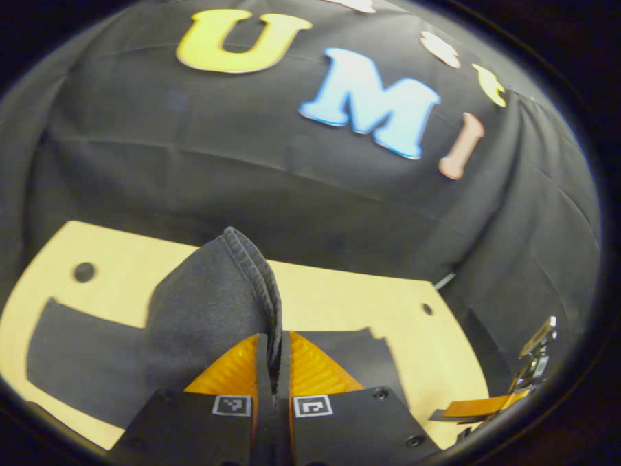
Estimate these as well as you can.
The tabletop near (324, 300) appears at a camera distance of 501 millimeters.
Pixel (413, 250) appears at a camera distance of 790 millimeters.
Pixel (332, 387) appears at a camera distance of 70 millimeters.
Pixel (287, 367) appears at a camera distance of 86 millimeters.
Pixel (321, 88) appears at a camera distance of 390 millimeters.
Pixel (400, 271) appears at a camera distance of 851 millimeters.
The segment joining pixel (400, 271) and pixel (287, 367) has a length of 863 millimeters.
